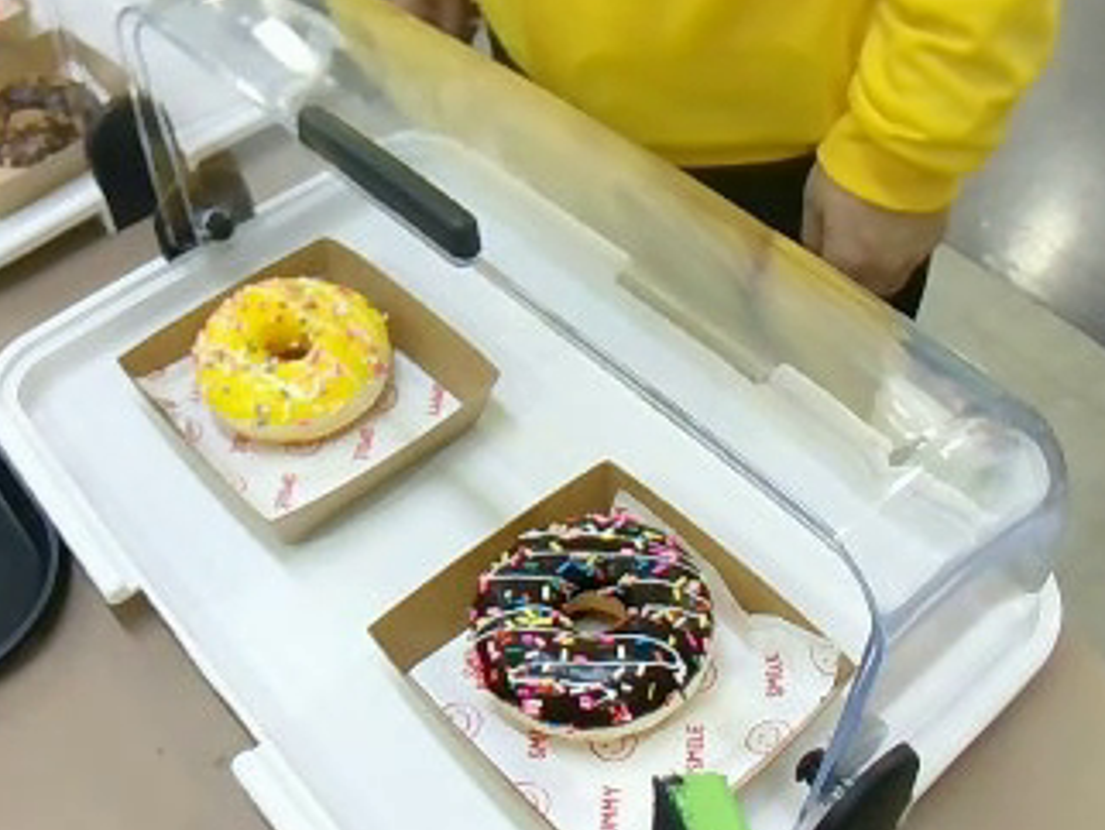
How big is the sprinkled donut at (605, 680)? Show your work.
Actual span ~ 9.1 cm
Opposite edges: (471, 624), (712, 624)
Span in the image = 712 - 471 = 241 px
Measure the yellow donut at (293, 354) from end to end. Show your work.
Actual span ~ 9.3 cm
Opposite edges: (193, 360), (389, 360)
Span in the image = 389 - 193 = 196 px
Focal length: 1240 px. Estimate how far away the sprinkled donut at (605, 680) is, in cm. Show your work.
Depth = focal length * actual span / span in the image = 1240 * 9.1 / 241 = 46.8 cm
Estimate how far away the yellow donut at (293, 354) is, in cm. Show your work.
Depth = focal length * actual span / span in the image = 1240 * 9.3 / 196 = 58.8 cm
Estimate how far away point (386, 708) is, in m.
0.488
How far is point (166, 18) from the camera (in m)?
0.537
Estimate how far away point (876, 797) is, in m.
0.387
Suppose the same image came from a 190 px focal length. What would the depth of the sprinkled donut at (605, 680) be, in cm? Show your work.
Depth = focal length * actual span / span in the image = 190 * 9.1 / 241 = 7.2 cm
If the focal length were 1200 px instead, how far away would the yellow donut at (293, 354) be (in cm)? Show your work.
Depth = focal length * actual span / span in the image = 1200 * 9.3 / 196 = 56.9 cm
